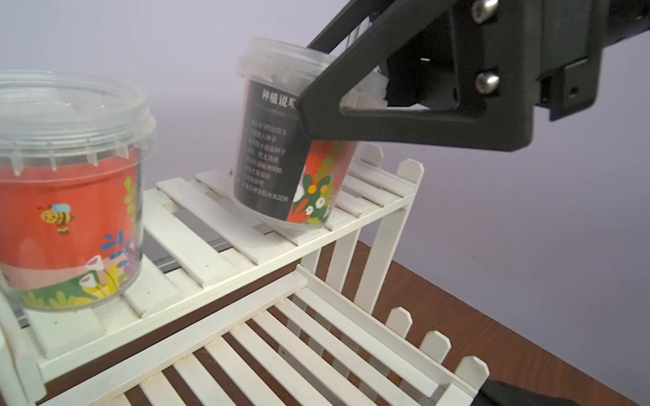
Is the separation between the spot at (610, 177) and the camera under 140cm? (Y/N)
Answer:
Y
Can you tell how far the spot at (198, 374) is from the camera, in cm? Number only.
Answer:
26.2
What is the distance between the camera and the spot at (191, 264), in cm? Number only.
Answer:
15.2
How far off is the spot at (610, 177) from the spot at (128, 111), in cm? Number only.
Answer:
65.8
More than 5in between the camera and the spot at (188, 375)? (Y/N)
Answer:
Y
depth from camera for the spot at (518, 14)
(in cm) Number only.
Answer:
12.2
